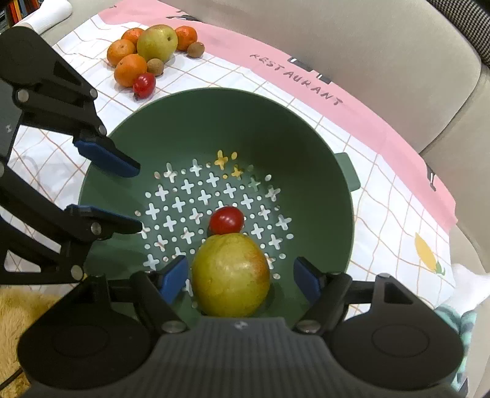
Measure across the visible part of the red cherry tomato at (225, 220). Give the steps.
Actual span ≈ 3.0 cm
Edges: (209, 220), (243, 220)
Span in pixels = 243 − 209 = 34 px
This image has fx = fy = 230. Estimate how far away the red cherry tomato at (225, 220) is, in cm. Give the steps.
Distance = focal length × actual span / span in pixels = 230 × 3.0 / 34 = 20.3 cm
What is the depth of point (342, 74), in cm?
33.7
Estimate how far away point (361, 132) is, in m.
0.305
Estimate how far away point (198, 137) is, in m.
0.209
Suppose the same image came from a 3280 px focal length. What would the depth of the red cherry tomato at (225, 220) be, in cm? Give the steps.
Distance = focal length × actual span / span in pixels = 3280 × 3.0 / 34 = 289.4 cm
